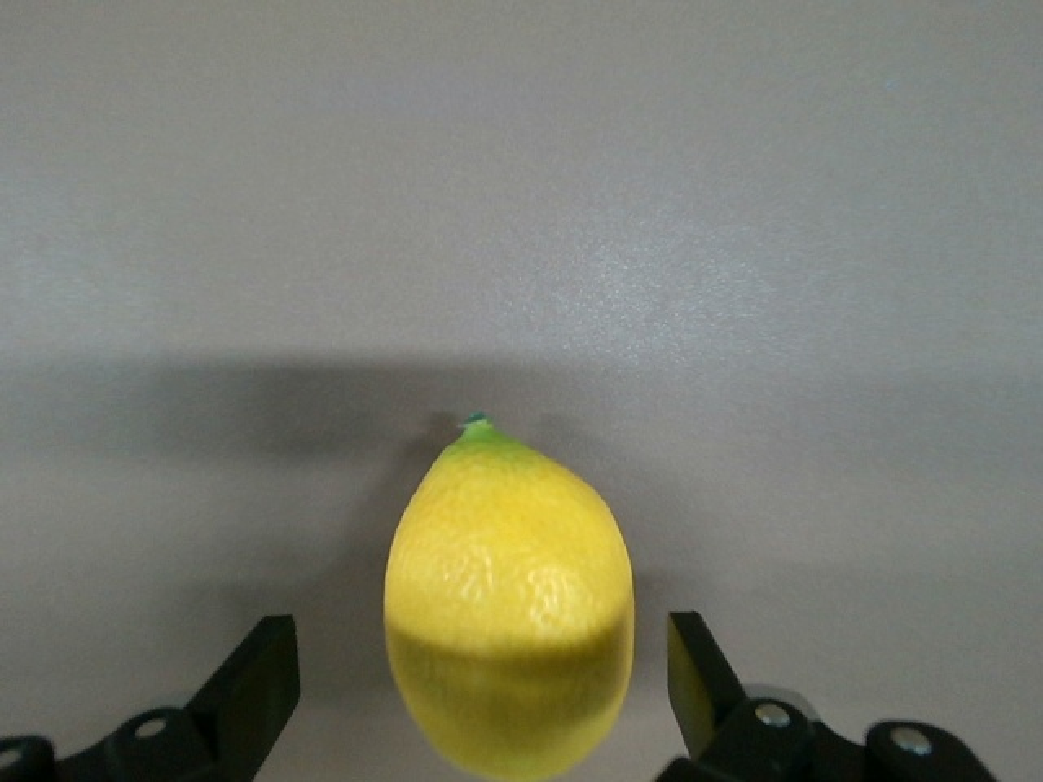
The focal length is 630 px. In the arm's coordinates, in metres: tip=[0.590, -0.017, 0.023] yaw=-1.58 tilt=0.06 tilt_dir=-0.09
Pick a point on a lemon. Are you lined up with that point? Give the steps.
Lemon: pixel (507, 595)
Going straight down, the gripper lands at: (484, 623)
Offset right in the image ~ 0.008 m
Offset up in the image ~ 0.019 m
Image right, in the arm's axes = (cos(yaw), sin(yaw)) = (cos(-1.58), sin(-1.58)) = (-0.009, -1.000)
Image up, in the arm's axes = (-sin(yaw), cos(yaw)) = (1.000, -0.009)
Move = offset right * image right + offset up * image up = 0.008 * (-0.009, -1.000) + 0.019 * (1.000, -0.009) = (0.019, -0.008) m
Target = tip + move = (0.590, -0.017) + (0.019, -0.008) = (0.609, -0.025) m
Length of the move = sqrt(0.019**2 + (-0.008)**2) = 0.021 m
Lined up (within 0.02 m)? 0.021 >= 0.02, so no
